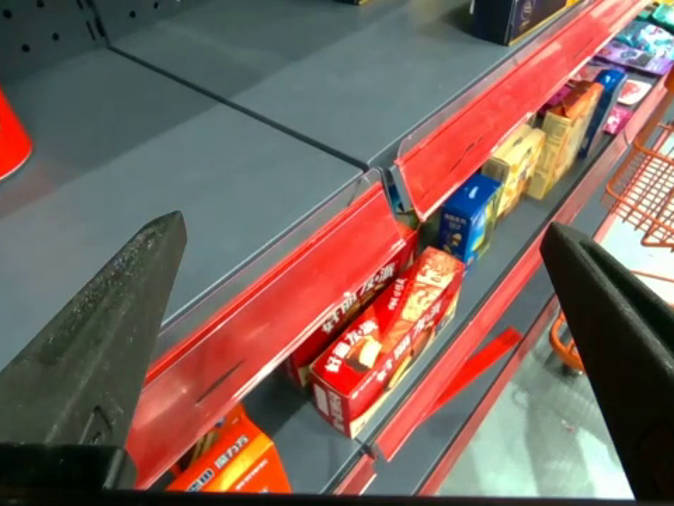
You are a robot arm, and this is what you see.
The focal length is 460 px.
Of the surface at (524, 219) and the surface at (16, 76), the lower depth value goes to the surface at (16, 76).
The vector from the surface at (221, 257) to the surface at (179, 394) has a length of 6cm.
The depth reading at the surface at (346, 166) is 26cm.
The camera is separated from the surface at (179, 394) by 19cm.
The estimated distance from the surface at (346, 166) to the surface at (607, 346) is 19cm.
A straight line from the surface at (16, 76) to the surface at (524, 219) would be 74cm long.
